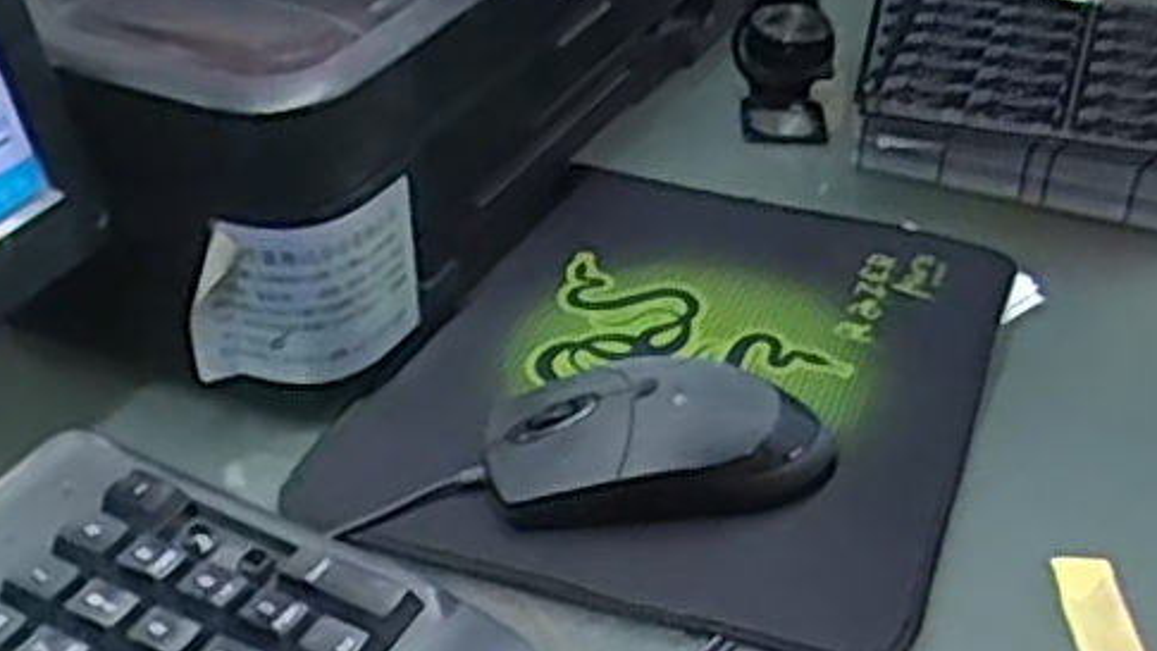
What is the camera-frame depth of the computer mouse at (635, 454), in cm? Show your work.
Opposite edges: (479, 466), (834, 439)
Physical span across the line of sight ≈ 11.8 cm
Span in the image = √((834 - 479)² + (466 - 439)²) = 356 px
Focal length ≈ 1450 px
Distance from the camera = focal length · physical span / span in the image = 1450 · 11.8 / 356 = 48.1 cm
